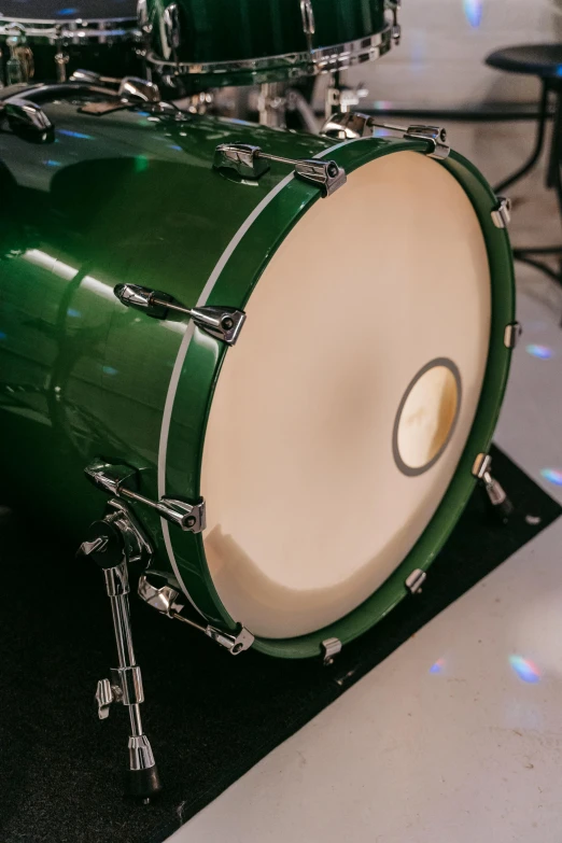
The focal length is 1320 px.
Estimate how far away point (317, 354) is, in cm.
133.0
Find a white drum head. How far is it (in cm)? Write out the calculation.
Position in the image: (348, 397)
Opposite edges: (262, 634), (430, 160)
Size in the image = √((430 − 262)² + (634 − 160)²) = 503 px
Physical size ≈ 53.0 cm
Distance = focal length × physical size ÷ size in the image = 1320 × 53.0 ÷ 503 = 139.1 cm
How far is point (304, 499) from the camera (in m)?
1.39
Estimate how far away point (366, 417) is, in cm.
143.1
